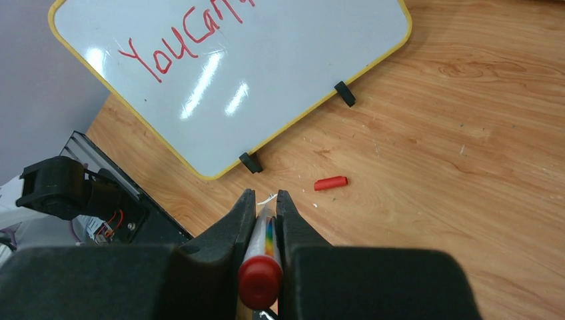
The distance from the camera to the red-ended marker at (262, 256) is 0.074 meters.
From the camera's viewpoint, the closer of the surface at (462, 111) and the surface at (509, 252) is the surface at (509, 252).
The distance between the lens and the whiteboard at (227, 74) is 0.359 meters.
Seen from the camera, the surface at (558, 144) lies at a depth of 0.273 meters.
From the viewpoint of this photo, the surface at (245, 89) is 0.368 meters away.
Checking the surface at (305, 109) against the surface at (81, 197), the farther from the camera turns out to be the surface at (81, 197).
